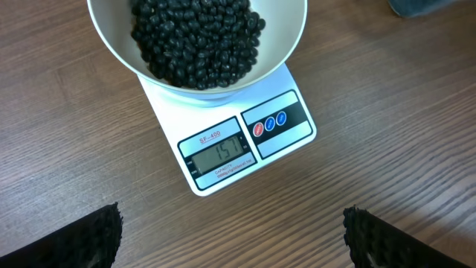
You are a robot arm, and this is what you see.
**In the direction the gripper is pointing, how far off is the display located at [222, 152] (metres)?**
0.149 m

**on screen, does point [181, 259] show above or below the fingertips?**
below

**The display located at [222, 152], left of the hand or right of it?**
left

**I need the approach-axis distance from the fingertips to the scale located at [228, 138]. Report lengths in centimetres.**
15.8 cm

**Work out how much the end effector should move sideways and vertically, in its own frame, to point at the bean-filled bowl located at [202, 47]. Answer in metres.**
left 0.035 m, up 0.045 m

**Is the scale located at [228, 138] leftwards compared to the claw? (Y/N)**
Y

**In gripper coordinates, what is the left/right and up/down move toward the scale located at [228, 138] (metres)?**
left 0.010 m, down 0.044 m

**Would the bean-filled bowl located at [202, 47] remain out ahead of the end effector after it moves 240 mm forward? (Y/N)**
N

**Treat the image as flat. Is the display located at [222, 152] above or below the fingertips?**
above

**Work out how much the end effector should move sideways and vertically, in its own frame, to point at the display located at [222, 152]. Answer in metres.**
left 0.017 m, down 0.057 m

